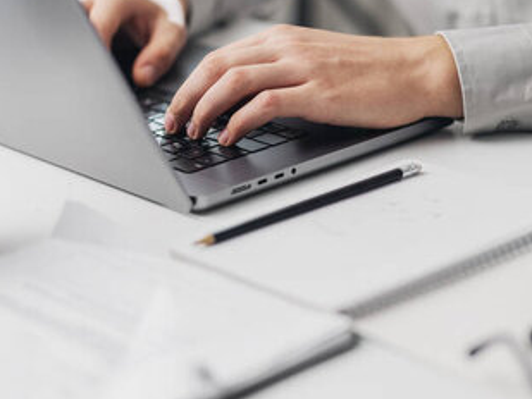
- the spiral notebook at (x=395, y=241) range from camera: 81 cm.
- est. distance the laptop keyboard at (x=209, y=143) to the pencil at (x=314, y=203): 11 cm.
- viewer distance to the pencil at (x=314, y=203): 86 cm.
